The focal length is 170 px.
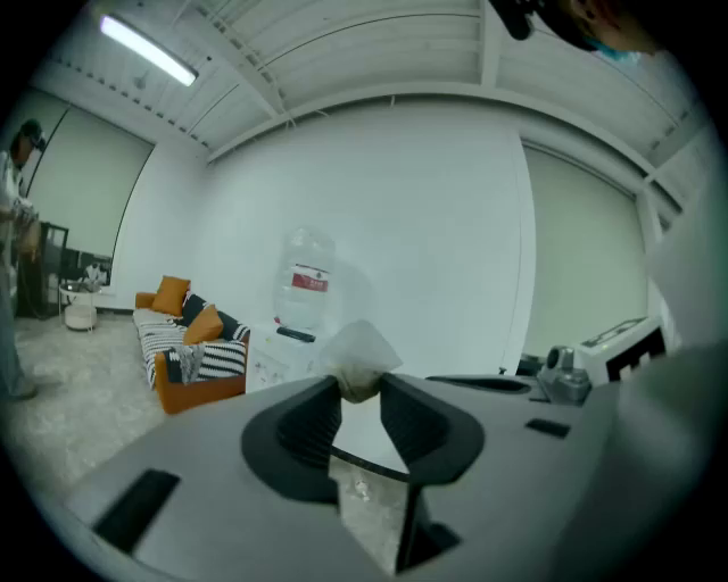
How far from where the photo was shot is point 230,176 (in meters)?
1.580

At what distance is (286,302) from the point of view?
722 mm

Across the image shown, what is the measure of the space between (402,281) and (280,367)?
693 mm

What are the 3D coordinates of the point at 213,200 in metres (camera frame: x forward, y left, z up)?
(1.632, 1.943, 1.175)

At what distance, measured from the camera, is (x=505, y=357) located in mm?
664

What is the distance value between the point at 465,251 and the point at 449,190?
14.70 inches

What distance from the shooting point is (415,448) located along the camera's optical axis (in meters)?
0.066

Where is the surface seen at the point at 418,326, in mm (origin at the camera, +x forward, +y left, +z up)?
(805, -261, -172)

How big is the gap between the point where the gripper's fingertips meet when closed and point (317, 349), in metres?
0.733

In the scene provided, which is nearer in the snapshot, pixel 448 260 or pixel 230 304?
pixel 448 260

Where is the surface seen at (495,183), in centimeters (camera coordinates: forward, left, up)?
(74.9, -75.4, 62.3)

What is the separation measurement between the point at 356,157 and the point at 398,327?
116.7 centimetres

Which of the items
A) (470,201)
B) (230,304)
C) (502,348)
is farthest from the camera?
(230,304)

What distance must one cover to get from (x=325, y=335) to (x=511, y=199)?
4.168 ft

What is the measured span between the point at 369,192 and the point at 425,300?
722 mm

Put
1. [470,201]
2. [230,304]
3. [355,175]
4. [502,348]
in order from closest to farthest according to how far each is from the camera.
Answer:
[502,348] → [470,201] → [355,175] → [230,304]

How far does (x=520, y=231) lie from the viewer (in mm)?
695

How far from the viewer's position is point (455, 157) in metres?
0.827

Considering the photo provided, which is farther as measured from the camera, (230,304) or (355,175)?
(230,304)

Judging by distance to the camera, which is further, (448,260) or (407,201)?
(407,201)

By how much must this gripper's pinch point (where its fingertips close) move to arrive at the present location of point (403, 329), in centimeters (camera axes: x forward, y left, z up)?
(71.5, -18.4, -13.2)

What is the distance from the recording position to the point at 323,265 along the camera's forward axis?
0.773 meters

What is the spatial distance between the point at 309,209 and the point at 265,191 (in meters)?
0.634

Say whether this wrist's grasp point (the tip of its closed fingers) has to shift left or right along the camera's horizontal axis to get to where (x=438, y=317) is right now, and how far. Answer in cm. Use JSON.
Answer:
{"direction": "right", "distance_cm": 34.9}

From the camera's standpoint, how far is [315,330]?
2.760ft

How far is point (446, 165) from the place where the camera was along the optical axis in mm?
840

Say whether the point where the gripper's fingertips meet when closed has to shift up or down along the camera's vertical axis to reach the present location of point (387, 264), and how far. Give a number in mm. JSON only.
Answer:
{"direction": "up", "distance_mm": 196}
